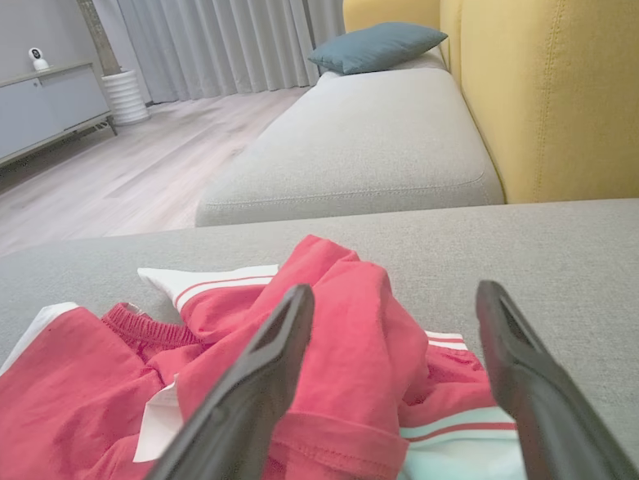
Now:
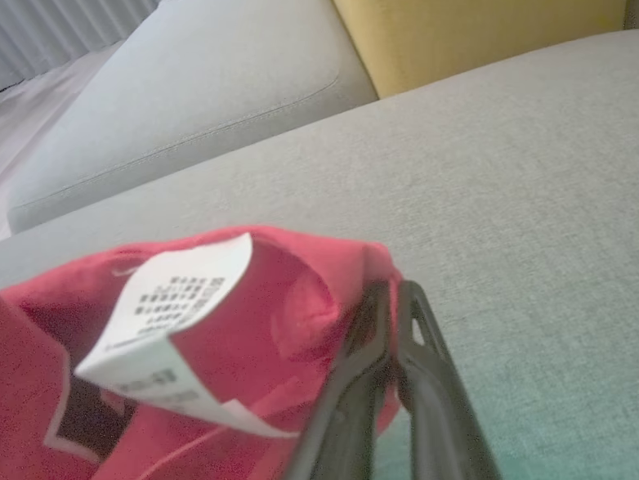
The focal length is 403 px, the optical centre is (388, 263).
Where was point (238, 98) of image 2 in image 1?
[402, 172]
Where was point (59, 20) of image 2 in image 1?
[223, 62]
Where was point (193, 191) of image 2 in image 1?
[388, 232]
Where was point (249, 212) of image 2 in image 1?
[439, 257]
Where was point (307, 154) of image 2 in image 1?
[476, 229]
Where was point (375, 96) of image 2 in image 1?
[505, 197]
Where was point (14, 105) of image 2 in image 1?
[166, 118]
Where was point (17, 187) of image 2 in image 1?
[215, 190]
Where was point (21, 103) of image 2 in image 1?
[173, 118]
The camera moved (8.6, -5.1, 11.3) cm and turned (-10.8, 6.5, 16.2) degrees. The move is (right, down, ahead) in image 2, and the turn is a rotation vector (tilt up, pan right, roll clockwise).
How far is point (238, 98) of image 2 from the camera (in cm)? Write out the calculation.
In image 1: (402, 172)
Lens distortion: small
Without the rotation = (402, 172) rotated by (10.8, -6.5, -16.2) degrees = (317, 94)
Shift in x = 317 - 238 = 79 px
Pixels from centre = 317 - 388 = -71 px
Depth = (focal length * move right - pixels from centre * move ahead) / shift = (403 * 8.6 - (-71) * 11.3) / 79 = (3465.8 - (-802.3)) / 79 = 4268.1 / 79 = 54.0 cm
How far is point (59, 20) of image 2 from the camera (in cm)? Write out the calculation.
In image 1: (223, 62)
Lens distortion: too large to triangulate
Depth ≈ 290.8 cm
